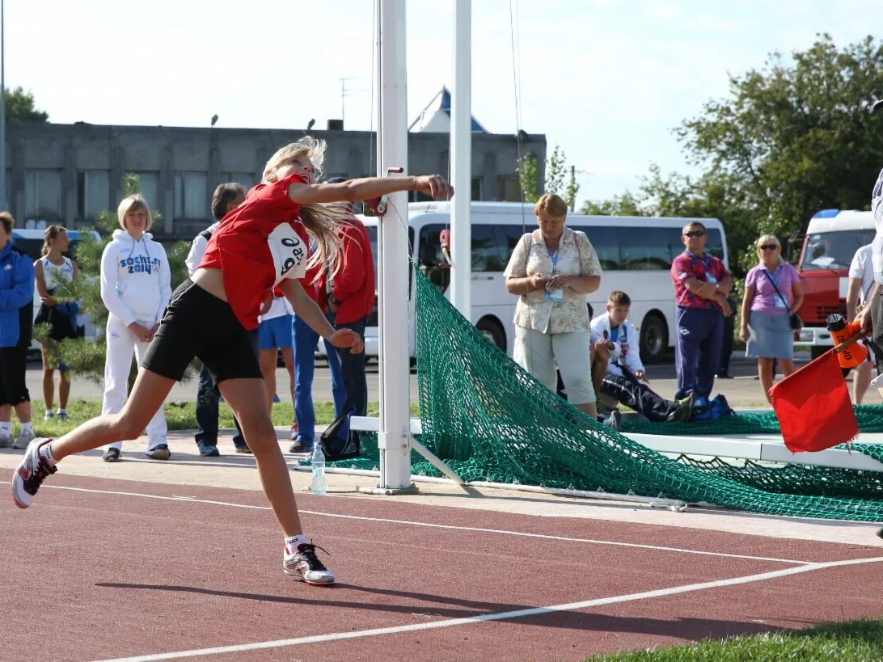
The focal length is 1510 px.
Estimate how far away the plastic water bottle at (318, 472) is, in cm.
927.3
